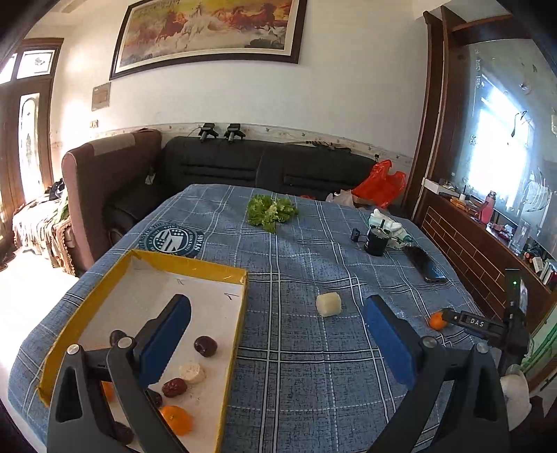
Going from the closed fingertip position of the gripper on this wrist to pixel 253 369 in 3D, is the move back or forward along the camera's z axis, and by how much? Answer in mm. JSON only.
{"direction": "forward", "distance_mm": 98}

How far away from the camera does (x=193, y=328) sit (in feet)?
0.867

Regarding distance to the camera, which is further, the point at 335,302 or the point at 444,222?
the point at 444,222

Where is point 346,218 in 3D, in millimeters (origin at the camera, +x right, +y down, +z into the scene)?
(221, -52, 664)

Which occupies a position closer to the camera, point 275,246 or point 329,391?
point 329,391

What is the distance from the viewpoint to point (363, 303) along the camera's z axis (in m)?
0.356

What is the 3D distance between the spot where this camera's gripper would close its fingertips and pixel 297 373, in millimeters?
176

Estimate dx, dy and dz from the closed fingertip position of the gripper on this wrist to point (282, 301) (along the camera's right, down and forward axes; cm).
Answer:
(0.8, 7.6, 21.1)

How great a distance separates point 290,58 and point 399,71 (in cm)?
97.6

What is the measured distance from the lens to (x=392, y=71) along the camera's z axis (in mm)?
1258

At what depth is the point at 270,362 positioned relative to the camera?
242 mm

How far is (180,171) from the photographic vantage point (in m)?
1.472

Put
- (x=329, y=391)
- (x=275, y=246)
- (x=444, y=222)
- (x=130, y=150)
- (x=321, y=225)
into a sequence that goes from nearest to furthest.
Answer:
(x=329, y=391)
(x=275, y=246)
(x=321, y=225)
(x=444, y=222)
(x=130, y=150)

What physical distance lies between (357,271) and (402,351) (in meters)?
0.391

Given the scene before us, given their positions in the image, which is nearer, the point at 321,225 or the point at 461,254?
the point at 321,225

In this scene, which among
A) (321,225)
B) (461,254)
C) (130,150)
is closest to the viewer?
(321,225)

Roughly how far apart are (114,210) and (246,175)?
96.0cm

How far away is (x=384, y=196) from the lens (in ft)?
3.979

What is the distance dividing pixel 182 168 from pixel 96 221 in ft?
2.504

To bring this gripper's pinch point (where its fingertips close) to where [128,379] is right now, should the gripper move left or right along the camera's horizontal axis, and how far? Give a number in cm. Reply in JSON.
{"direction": "left", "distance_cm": 4.8}

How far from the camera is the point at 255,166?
1.490 meters

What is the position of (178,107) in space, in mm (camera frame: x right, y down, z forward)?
(-864, -1107, 1482)

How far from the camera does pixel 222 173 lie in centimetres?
149.2

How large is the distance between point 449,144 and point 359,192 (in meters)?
0.839

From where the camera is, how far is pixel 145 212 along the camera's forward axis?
3.855ft

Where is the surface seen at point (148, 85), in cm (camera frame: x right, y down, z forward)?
(-119.7, -138.0, 134.4)

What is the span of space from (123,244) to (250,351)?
360 millimetres
